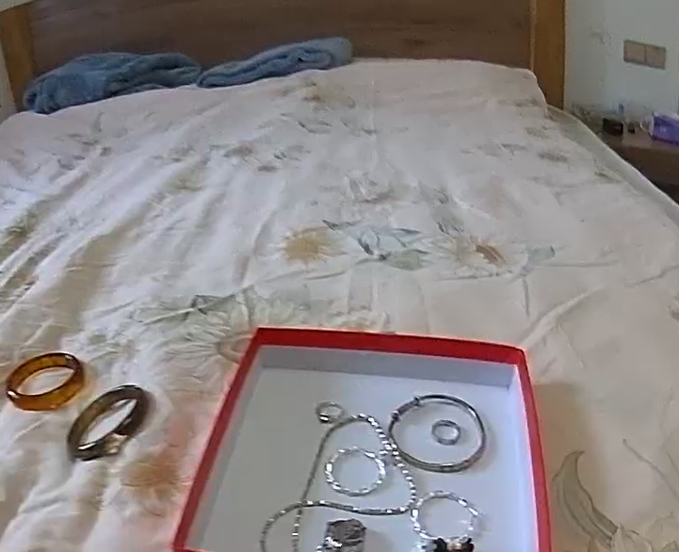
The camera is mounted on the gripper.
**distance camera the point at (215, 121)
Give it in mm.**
1259

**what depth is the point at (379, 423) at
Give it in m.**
0.401

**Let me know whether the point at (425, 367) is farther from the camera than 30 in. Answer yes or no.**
No.

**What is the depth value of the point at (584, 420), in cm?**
38.6

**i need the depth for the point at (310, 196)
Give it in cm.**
82.0

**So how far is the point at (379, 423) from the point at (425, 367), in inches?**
2.5

